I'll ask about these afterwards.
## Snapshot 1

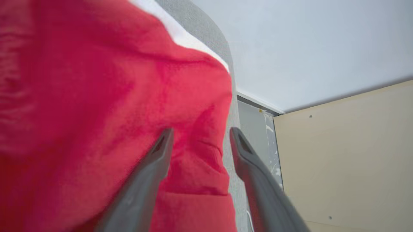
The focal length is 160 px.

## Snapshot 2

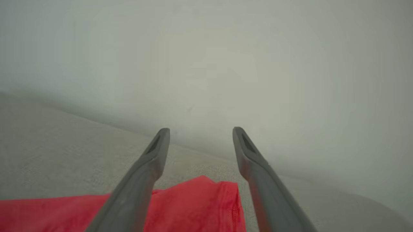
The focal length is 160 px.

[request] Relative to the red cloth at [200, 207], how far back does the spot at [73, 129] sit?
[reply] That's about 7.5 cm.
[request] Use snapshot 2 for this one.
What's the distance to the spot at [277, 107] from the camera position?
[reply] The camera is 31.7 cm from the spot at [277, 107].
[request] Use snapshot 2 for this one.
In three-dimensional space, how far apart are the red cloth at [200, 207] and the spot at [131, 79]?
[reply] I get 30.2 cm.
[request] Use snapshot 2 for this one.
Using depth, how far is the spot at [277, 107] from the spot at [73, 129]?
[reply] Estimated: 38.7 cm.
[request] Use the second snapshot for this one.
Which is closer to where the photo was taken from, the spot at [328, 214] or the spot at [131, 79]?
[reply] The spot at [328, 214] is the nearer one.
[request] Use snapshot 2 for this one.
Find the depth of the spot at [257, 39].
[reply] It's about 25.8 cm away.
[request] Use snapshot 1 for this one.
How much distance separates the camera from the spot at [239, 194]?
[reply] Its depth is about 18.3 cm.
